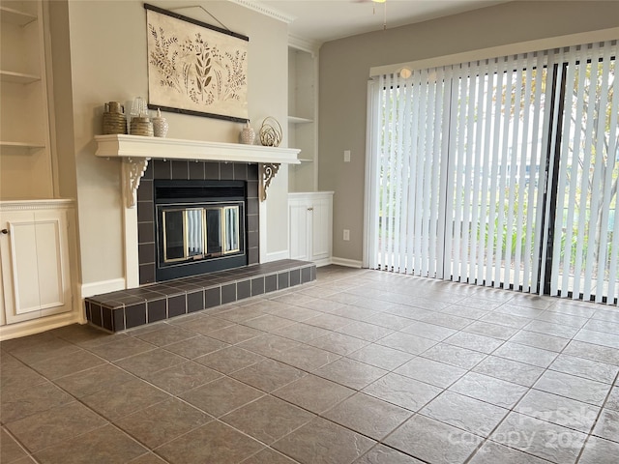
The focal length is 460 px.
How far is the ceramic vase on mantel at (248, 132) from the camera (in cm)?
407.0
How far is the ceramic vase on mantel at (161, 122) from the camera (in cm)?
333.0
